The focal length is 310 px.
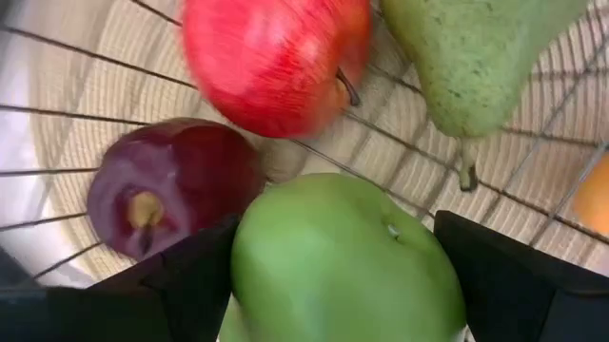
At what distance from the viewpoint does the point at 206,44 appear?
0.114 meters

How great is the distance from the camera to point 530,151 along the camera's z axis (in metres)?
0.164

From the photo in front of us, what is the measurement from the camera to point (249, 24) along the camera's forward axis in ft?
0.352

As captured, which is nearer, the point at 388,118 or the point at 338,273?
the point at 338,273

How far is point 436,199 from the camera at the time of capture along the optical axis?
176 mm

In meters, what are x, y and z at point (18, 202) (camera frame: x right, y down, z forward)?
(-0.216, 0.022, 0.228)

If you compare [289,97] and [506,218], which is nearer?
[289,97]

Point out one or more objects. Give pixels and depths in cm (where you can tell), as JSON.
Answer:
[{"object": "green fruit", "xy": [343, 256], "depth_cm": 7.3}, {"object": "speckled green pear", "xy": [467, 57]}, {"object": "red apple", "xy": [271, 57], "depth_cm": 11.0}, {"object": "dark purple fruit", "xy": [171, 194], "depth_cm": 12.2}]

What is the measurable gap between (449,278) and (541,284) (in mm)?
23

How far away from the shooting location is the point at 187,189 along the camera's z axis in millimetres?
122

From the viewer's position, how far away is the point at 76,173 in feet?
0.707

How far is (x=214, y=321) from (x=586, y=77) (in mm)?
203

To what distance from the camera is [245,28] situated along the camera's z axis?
10.8 cm

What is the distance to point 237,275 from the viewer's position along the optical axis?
85 mm

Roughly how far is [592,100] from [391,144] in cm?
10.2

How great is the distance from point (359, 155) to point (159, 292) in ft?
0.451

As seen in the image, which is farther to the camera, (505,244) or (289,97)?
(289,97)

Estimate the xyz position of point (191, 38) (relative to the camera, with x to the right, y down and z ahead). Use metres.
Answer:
(-0.044, -0.052, 0.117)
